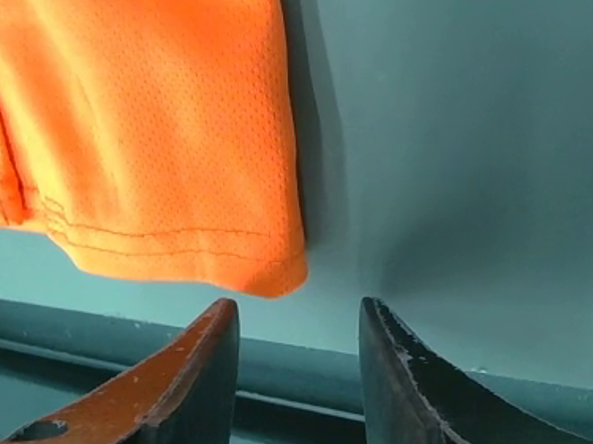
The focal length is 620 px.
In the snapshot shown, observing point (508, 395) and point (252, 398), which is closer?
point (508, 395)

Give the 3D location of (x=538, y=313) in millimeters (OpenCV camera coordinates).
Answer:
(52, 20, 132)

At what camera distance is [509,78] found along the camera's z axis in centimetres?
11.4

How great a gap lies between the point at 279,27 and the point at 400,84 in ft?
0.090

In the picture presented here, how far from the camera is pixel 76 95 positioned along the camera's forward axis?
0.512 feet

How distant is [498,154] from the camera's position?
0.122 metres

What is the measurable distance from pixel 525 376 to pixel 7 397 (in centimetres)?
24.0

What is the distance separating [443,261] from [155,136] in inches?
2.83

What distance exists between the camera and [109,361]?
0.237 meters

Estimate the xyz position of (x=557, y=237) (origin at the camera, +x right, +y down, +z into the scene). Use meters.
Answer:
(0.052, 0.003, 0.123)

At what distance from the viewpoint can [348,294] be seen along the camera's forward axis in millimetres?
157

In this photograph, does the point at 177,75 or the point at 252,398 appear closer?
the point at 177,75

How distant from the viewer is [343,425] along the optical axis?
0.187 m

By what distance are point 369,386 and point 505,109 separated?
62mm

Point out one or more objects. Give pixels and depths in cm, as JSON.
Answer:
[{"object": "shirt", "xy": [124, 78], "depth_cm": 14.1}]

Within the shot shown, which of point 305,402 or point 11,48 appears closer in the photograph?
point 11,48

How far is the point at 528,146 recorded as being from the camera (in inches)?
4.63

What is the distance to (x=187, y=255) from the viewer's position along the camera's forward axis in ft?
0.509
